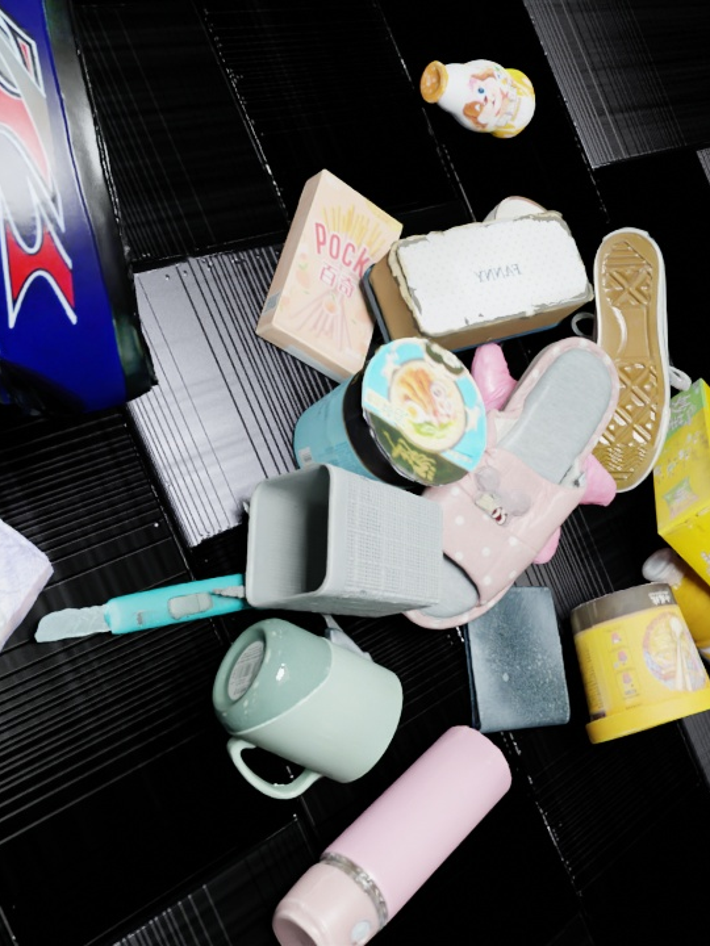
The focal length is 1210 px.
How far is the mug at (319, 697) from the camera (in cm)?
82.1
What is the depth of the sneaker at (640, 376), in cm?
112.3
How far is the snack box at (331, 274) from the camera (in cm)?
96.3
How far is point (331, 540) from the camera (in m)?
0.81
